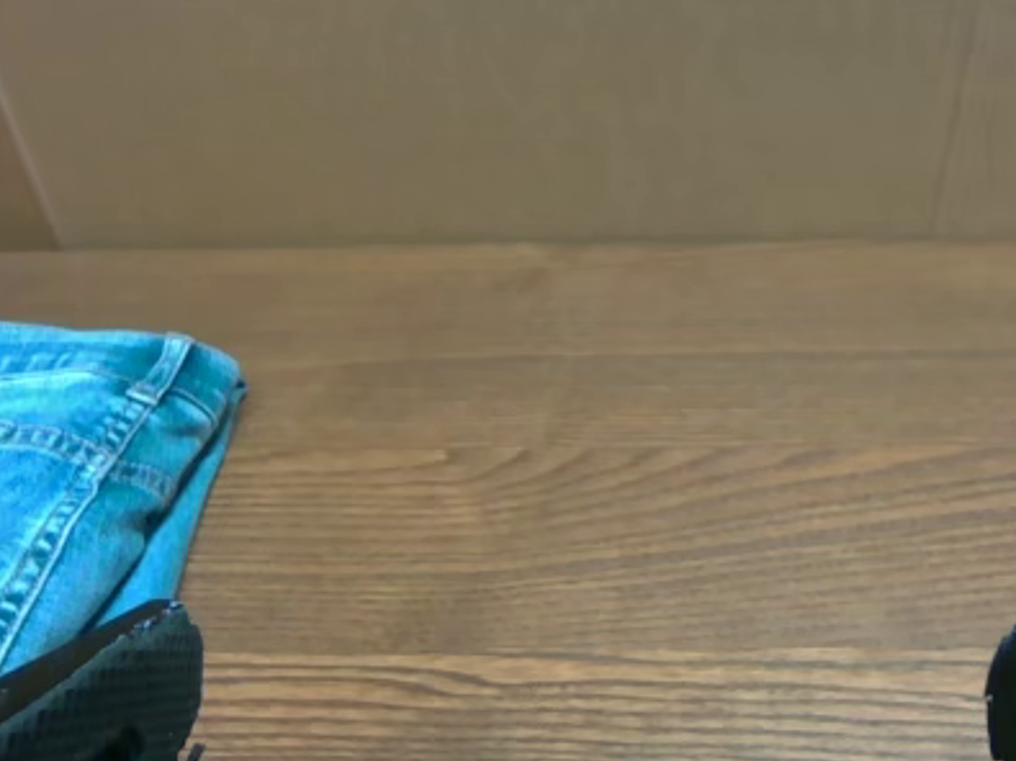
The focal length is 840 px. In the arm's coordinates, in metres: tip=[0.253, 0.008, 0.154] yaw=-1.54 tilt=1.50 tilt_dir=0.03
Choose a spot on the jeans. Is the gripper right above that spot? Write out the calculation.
Jeans: pixel (1, 451)
Going straight down, the gripper lands: below the picture
Gap right in the picture ≈ -0.236 m
Gap up in the picture ≈ 0.196 m
Picture right, in the arm's axes = (cos(yaw), sin(yaw)) = (cos(-1.54), sin(-1.54)) = (0.031, -1.000)
Picture up, in the arm's axes = (-sin(yaw), cos(yaw)) = (1.000, 0.031)
Move = gap right × picture right + gap up × picture up = -0.236 × (0.031, -1.000) + 0.196 × (1.000, 0.031) = (0.189, 0.242) m
New position = tip + move = (0.253, 0.008) + (0.189, 0.242) = (0.442, 0.250) m
Length of the move = √(0.189² + 0.242²) = 0.307 m
Lined up (within 0.02 m)? 0.307 ≥ 0.02, so no
